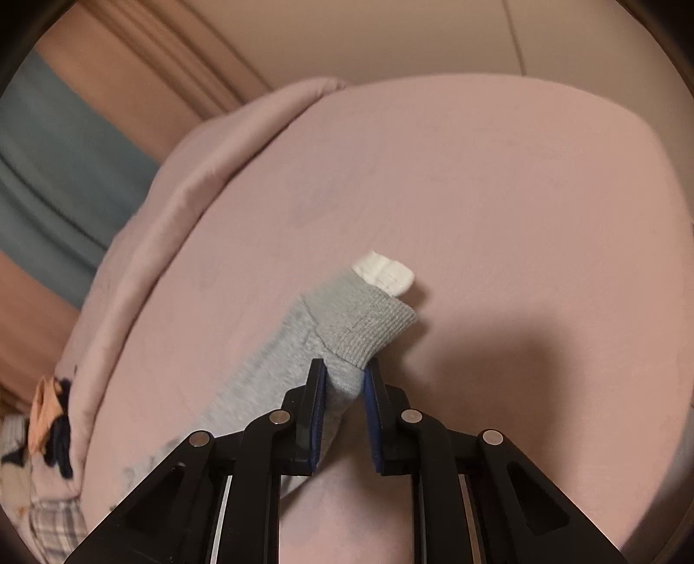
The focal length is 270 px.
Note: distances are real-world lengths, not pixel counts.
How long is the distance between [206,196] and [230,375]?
1.319 ft

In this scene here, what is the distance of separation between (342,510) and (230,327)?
0.225m

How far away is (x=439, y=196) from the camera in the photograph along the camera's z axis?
231 millimetres

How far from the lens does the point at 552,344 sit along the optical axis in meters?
0.131

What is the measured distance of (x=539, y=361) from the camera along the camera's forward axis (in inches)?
5.17

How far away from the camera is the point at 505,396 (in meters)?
0.133

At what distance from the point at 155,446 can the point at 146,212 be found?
0.765m

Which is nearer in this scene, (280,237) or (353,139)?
(280,237)

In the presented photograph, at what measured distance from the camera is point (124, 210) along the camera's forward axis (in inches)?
34.11

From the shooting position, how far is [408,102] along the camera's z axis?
1.155ft

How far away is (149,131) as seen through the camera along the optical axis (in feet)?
2.577

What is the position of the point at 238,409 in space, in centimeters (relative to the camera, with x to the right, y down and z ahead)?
(-7.9, 8.0, 17.3)

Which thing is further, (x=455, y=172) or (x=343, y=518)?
(x=455, y=172)

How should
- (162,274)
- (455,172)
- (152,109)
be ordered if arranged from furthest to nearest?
(152,109) > (162,274) > (455,172)

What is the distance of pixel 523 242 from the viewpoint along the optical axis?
0.563ft

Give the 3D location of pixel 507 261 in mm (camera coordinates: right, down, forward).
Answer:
(118, -28, 172)

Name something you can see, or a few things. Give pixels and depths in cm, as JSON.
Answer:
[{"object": "white label", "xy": [384, 273], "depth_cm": 17.7}]

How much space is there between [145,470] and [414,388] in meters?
0.374
